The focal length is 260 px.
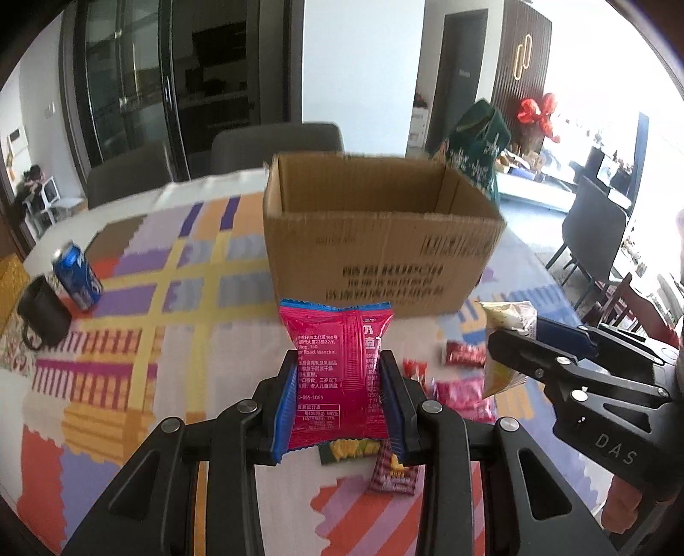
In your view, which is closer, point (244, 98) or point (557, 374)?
point (557, 374)

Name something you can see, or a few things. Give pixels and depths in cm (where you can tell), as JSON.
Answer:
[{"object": "pink snack packet", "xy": [337, 372], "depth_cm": 10.3}, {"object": "open cardboard box", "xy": [381, 252], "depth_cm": 22.8}, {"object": "blue can", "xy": [76, 276]}]

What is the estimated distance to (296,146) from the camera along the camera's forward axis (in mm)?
632

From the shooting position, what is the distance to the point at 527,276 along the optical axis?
1.275ft

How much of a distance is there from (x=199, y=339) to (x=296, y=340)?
23.1cm

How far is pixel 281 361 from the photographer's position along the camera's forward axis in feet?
0.896

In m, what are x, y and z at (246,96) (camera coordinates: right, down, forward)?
(-1.100, -2.305, 2.337)

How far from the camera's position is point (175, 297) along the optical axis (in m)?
0.323

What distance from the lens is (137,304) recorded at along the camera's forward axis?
0.309 m

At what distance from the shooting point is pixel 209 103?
228.1 centimetres

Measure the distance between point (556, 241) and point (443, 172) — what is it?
99.18 inches

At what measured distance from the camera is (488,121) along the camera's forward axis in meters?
0.339

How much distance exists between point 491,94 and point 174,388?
283.5cm

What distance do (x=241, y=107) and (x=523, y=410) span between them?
3496mm

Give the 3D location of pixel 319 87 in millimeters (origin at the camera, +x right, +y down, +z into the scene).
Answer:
(-97, -1013, 1017)

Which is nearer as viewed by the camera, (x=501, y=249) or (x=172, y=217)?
(x=501, y=249)

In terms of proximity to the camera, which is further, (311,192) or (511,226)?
(511,226)

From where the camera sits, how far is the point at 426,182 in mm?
327
